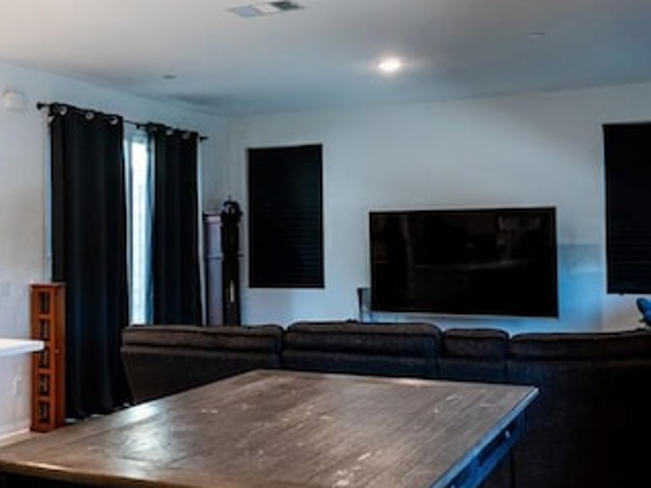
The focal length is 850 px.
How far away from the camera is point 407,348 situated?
3963 mm

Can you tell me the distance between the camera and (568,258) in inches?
290

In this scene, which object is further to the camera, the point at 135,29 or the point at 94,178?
the point at 94,178

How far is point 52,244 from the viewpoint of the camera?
5.89 metres

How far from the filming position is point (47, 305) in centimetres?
568

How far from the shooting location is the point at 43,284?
572 cm

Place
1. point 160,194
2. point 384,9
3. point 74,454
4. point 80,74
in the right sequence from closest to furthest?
point 74,454 → point 384,9 → point 80,74 → point 160,194

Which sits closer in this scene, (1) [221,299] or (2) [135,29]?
(2) [135,29]

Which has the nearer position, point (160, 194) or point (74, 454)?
point (74, 454)

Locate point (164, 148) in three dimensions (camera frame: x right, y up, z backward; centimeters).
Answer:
(-138, 82, -715)

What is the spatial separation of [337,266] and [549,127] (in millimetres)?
2237

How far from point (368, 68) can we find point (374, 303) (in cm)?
225

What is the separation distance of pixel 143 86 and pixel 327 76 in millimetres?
1445

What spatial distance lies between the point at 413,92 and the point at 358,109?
0.84 metres

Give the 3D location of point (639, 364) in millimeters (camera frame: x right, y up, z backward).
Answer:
(1290, -496, -3787)

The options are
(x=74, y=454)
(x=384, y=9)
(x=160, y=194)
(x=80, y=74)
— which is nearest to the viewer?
(x=74, y=454)

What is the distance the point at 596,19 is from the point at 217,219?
4.00 meters

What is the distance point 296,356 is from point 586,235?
3.96 m

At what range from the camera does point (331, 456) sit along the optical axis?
1880mm

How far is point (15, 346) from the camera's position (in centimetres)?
358

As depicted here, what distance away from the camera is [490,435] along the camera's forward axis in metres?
2.13

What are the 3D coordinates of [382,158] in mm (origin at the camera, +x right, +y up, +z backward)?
(512, 796, -7958)

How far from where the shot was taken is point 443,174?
7.77 meters
